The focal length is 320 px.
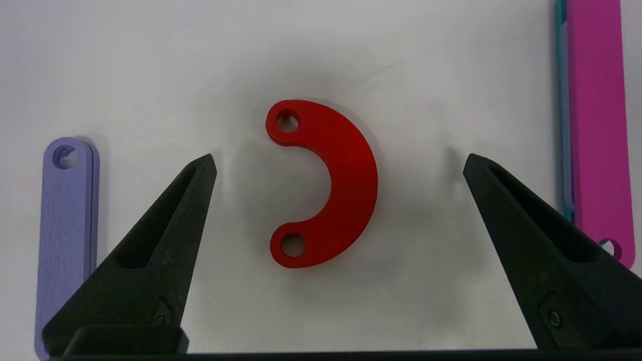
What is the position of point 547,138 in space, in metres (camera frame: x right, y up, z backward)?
(0.102, 0.018, -0.143)

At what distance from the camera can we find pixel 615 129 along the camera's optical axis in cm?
13.1

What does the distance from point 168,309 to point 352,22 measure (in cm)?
13.9

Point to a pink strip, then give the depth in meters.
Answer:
(597, 126), 0.132 meters

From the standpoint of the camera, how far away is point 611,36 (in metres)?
0.137

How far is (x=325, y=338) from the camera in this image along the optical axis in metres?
0.130

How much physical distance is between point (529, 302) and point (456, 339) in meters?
0.055

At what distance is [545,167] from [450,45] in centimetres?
7.0

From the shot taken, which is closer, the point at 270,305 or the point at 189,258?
the point at 189,258

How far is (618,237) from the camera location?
12.3 cm

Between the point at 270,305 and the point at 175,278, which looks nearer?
the point at 175,278

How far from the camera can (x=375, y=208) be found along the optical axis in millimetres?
138

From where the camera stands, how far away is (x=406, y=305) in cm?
13.1

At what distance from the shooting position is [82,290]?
0.068 meters

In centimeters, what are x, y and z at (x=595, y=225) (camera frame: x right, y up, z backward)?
(10.9, -1.9, -12.6)

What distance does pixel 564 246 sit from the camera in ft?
0.262

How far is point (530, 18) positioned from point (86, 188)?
21.3 centimetres

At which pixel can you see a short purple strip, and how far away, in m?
(65, 241), 0.128 m
